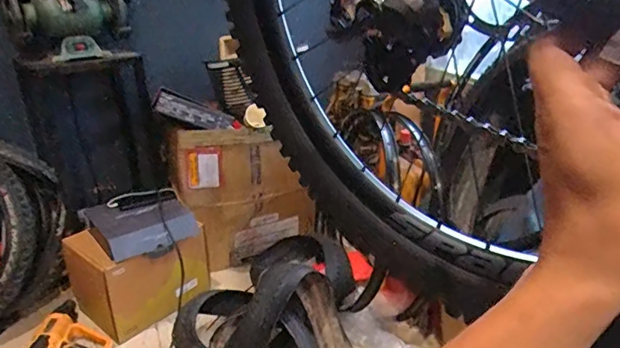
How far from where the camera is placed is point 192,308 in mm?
1217

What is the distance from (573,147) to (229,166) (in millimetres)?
1292

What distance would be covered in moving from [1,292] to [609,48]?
146.9 centimetres

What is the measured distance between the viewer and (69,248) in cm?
135.7

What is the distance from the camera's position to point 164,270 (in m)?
1.359

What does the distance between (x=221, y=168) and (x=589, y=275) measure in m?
1.288

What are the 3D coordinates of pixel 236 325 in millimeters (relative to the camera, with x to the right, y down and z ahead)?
(-185, 381, 1188)

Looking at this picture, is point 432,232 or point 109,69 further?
point 109,69

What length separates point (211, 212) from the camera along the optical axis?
148.7 centimetres

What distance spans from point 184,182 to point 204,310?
1.281ft

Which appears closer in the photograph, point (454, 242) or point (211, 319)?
point (454, 242)

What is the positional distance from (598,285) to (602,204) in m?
0.036

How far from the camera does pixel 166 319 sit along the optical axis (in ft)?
4.670

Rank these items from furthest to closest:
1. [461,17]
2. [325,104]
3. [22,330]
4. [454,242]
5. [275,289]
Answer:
[325,104]
[22,330]
[275,289]
[454,242]
[461,17]

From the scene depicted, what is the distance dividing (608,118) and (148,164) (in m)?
1.801

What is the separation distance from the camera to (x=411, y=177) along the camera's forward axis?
140.6 centimetres

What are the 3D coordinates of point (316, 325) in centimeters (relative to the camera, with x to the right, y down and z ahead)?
(1.7, 41.1, 127.3)

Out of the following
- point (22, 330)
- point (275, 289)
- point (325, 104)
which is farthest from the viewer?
point (325, 104)

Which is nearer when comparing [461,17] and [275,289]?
[461,17]

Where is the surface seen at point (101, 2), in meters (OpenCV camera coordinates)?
(-0.604, -0.498, 1.368)

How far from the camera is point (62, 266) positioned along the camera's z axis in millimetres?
1444

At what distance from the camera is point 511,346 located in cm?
22.2

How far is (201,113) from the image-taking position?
4.590 ft
